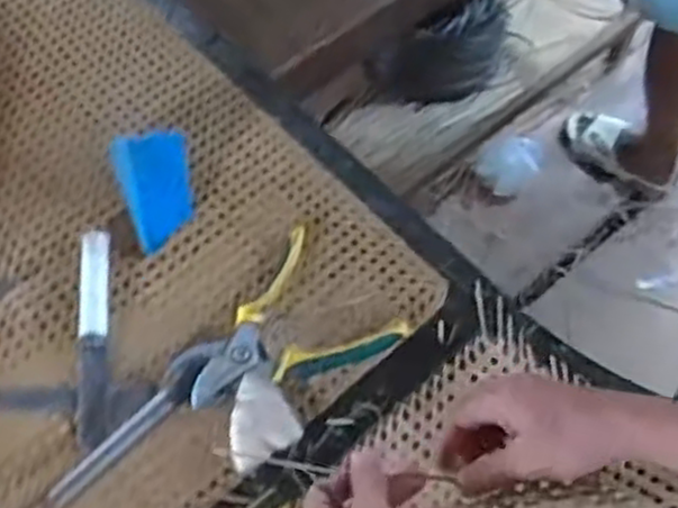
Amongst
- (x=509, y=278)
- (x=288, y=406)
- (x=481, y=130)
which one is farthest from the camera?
(x=481, y=130)

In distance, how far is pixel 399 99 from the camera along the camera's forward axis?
1644 mm

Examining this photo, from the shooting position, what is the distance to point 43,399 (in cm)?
68.3

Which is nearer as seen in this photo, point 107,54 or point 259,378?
point 259,378

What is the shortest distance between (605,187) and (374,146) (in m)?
0.459

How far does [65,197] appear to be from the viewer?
0.788 metres

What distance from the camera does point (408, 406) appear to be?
26.98 inches

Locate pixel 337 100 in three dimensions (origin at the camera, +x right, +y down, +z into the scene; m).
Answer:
(-0.002, -0.303, 1.646)

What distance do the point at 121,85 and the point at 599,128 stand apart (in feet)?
3.570

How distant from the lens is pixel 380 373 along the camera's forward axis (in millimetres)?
696

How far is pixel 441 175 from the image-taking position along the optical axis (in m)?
1.567

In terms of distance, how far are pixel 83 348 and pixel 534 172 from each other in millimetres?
1136

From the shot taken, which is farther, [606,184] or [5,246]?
[606,184]

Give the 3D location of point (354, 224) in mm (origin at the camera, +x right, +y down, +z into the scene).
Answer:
(14, -27, 759)

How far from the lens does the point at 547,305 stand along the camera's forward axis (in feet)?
5.003

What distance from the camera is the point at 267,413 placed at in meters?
0.662

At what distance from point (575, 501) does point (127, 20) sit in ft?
2.062

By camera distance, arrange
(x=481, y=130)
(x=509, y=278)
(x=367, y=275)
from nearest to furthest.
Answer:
(x=367, y=275) → (x=509, y=278) → (x=481, y=130)

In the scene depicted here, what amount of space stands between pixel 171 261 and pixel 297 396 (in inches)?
6.74

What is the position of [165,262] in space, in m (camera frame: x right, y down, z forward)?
(-0.153, 0.007, 0.747)

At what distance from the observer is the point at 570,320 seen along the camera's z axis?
4.970 feet

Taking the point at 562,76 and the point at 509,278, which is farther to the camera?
the point at 562,76

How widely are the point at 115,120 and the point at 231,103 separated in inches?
4.36
